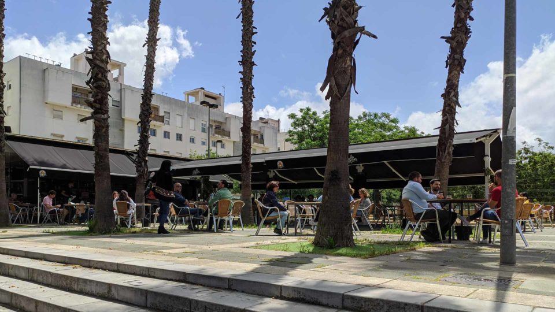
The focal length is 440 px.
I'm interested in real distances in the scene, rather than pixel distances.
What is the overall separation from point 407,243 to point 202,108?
50488mm

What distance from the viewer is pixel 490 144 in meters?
11.3

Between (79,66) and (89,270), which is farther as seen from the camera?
(79,66)

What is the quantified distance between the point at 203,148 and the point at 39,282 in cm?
5088

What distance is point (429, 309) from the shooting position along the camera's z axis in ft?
10.1

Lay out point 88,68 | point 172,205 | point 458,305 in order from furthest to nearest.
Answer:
point 88,68
point 172,205
point 458,305

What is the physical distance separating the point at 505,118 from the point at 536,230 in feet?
31.6

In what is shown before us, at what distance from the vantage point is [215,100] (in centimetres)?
6825

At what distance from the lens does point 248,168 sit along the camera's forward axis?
14500mm

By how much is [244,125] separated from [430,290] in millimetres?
11878

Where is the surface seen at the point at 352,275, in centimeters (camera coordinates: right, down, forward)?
(75, 119, 442)

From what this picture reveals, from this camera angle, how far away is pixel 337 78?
6.73 meters

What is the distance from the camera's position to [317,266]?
5.09m

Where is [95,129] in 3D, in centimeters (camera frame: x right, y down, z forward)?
(-432, -62, 1052)

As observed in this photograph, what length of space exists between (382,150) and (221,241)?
5255 millimetres

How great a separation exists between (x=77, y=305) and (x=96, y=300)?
0.25 meters

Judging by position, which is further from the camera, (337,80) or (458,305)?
(337,80)

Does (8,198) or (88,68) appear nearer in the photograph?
(8,198)

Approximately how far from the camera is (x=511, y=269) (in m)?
4.80

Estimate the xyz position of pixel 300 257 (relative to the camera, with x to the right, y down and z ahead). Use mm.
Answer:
(298, 1326, 5789)

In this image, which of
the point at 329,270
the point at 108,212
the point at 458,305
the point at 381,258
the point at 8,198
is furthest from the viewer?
the point at 8,198

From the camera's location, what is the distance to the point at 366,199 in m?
12.0

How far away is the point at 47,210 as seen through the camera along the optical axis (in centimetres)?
1605
